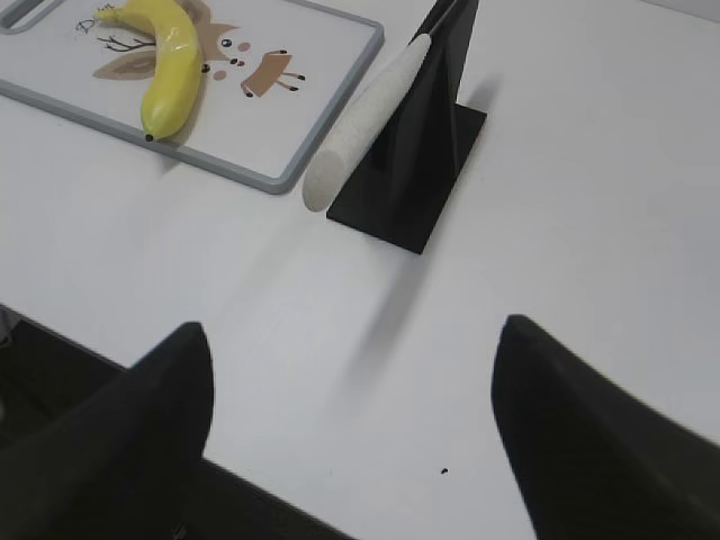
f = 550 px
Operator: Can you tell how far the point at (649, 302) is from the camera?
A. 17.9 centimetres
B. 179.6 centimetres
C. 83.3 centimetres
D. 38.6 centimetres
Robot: D. 38.6 centimetres
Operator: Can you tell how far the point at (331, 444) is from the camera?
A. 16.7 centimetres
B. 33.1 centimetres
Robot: B. 33.1 centimetres
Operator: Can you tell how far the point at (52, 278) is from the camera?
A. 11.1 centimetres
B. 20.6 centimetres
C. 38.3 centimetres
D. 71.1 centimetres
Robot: C. 38.3 centimetres
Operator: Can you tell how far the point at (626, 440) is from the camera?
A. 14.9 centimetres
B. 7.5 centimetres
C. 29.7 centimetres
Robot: B. 7.5 centimetres
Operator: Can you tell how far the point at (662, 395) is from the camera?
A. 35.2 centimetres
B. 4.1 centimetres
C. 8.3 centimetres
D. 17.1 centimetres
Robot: A. 35.2 centimetres
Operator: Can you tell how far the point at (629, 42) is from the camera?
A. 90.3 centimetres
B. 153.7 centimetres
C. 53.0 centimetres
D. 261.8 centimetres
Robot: C. 53.0 centimetres
